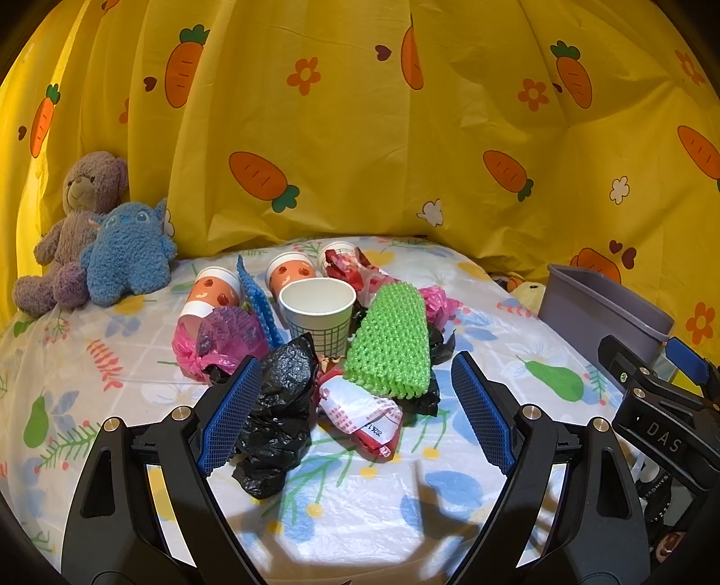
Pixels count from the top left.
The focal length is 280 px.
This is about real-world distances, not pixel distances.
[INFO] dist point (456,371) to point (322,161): 47.2 centimetres.
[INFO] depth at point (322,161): 47.7 centimetres.
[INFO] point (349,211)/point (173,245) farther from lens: Point (349,211).
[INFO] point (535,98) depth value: 41.5 centimetres.
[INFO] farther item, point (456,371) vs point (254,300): Point (254,300).
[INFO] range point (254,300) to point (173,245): 33.9 centimetres.
